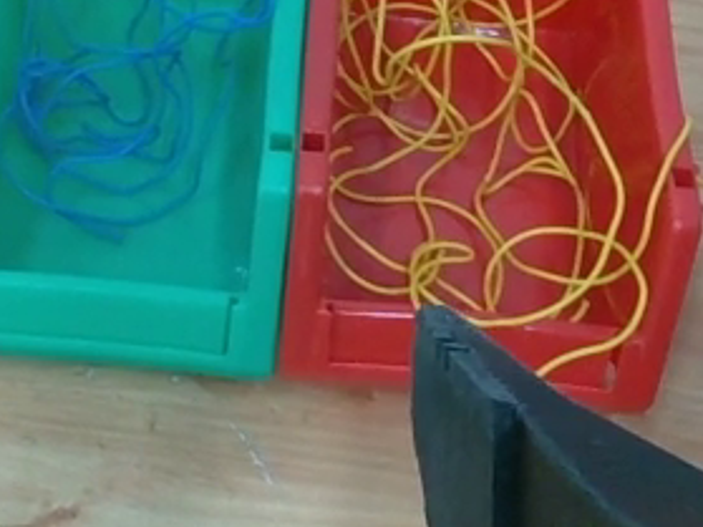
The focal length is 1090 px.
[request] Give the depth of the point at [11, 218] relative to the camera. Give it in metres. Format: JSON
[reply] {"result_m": 0.390}
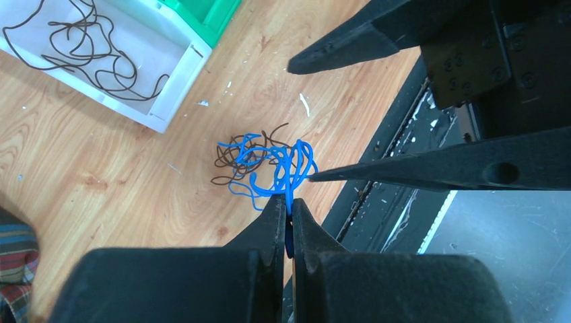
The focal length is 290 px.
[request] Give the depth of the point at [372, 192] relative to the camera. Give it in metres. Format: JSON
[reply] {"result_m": 0.433}
